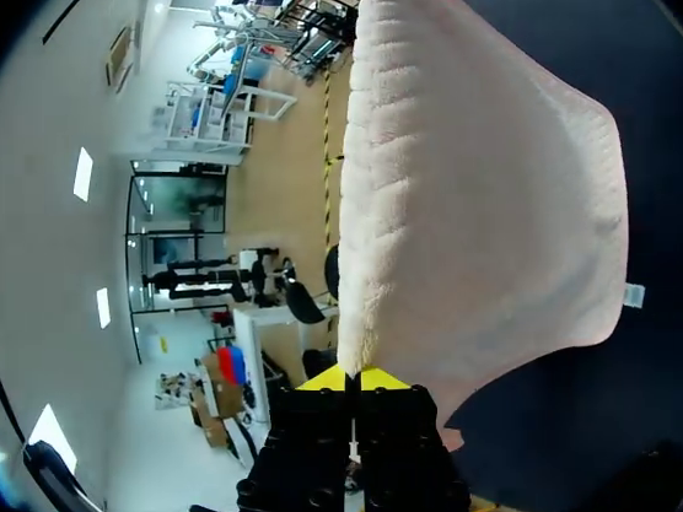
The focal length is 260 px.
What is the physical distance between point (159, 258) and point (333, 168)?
10.964ft

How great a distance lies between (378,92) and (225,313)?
13.748 ft

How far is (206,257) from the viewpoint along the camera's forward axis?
390.9cm

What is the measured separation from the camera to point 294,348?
2.255 metres

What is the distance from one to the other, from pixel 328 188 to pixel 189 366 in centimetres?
338.2

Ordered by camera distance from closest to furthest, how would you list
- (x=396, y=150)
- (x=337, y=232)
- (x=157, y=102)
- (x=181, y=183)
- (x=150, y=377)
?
1. (x=396, y=150)
2. (x=337, y=232)
3. (x=157, y=102)
4. (x=150, y=377)
5. (x=181, y=183)

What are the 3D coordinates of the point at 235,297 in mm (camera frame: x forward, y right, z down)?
(2159, -945, 366)

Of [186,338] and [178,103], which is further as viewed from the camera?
[186,338]

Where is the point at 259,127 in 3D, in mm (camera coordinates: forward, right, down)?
(3004, -1079, -1695)

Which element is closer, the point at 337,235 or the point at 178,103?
the point at 337,235

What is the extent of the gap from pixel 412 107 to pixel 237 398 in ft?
8.245

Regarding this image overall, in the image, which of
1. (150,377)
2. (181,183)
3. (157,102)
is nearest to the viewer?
(157,102)

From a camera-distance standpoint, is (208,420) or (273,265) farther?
(273,265)

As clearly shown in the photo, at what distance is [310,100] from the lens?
207.7cm

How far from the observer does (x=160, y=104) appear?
2.320 metres

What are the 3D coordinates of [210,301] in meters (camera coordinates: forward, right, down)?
(3.879, -2.167, 0.738)

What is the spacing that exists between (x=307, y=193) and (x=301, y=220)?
236 mm

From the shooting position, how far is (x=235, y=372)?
1445mm

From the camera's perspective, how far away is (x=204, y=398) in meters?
2.063

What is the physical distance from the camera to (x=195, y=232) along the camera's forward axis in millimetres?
3765

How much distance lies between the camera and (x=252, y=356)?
4.578 ft

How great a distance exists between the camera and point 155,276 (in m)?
1.925

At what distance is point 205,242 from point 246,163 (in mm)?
1494
